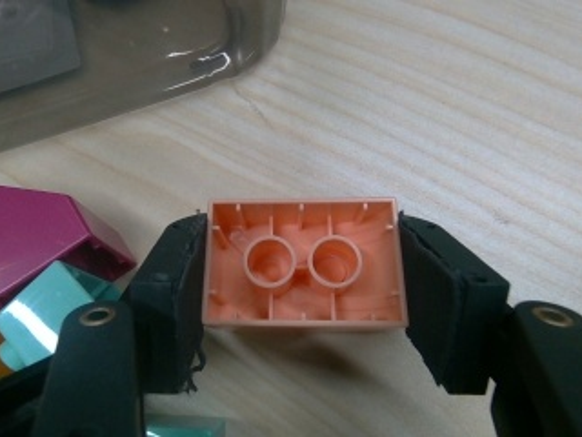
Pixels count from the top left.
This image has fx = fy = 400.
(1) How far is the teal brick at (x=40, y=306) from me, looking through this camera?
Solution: Its depth is about 0.084 meters.
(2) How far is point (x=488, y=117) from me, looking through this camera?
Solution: Its depth is about 0.139 meters.
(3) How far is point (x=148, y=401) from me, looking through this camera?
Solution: Its depth is about 0.105 meters.
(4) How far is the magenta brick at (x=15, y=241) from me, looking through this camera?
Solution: Its depth is about 0.089 meters.
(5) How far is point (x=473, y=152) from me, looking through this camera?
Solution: Its depth is about 0.134 meters.
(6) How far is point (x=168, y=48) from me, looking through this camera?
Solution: Its depth is about 0.147 meters.
